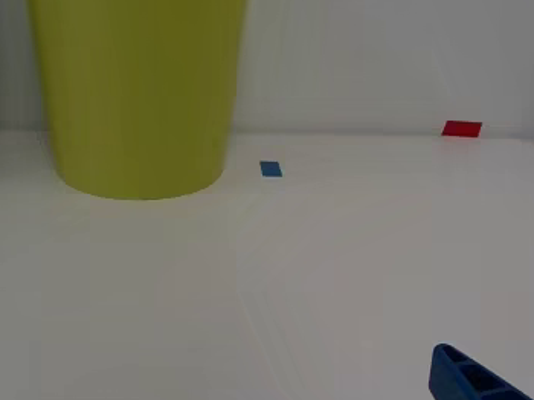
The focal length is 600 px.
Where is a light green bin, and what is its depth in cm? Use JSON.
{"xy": [136, 35], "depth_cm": 43.9}
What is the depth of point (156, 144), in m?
0.485
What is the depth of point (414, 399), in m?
0.305
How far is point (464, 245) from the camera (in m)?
0.458
